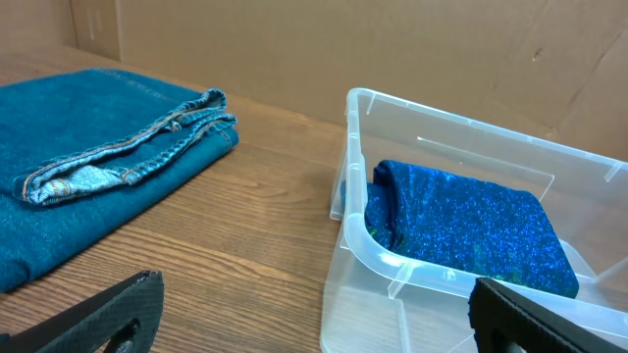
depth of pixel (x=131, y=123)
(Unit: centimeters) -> about 37 centimeters
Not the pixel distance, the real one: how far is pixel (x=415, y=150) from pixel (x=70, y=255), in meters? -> about 0.37 meters
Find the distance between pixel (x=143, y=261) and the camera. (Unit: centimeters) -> about 27 centimeters
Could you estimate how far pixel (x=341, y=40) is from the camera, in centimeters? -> about 55 centimeters
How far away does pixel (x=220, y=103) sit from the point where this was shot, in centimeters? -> about 46 centimeters
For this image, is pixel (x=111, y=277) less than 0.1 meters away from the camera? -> nope
